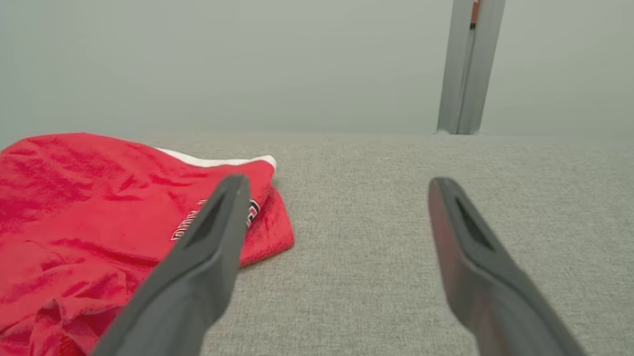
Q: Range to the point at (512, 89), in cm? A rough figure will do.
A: Somewhere near 75 cm.
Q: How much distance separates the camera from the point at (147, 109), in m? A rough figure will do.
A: Around 0.80 m.
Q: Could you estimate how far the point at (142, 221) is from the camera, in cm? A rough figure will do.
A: I'd estimate 33 cm.
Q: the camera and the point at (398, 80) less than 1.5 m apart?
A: Yes.
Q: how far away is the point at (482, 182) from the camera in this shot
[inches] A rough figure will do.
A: It's about 15 in away.
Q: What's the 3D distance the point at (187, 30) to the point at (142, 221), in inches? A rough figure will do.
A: Roughly 19 in in a straight line.
